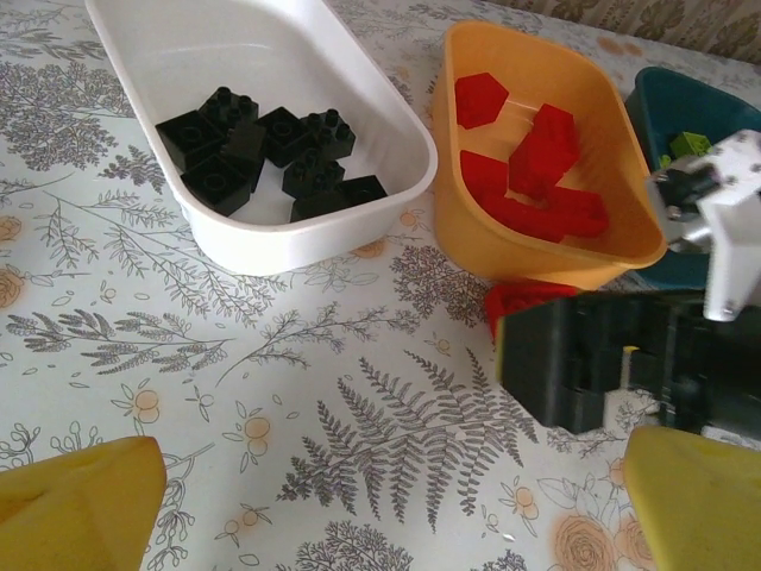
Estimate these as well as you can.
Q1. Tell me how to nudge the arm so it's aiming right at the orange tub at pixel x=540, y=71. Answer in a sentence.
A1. Correction is 14.4 centimeters to the right and 6.4 centimeters up.

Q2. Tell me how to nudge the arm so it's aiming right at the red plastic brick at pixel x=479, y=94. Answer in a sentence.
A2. Correction is 7.9 centimeters to the right and 4.7 centimeters up.

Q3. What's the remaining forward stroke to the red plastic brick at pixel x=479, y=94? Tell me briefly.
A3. 36.3 centimeters along the approach axis.

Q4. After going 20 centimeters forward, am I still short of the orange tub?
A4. Yep

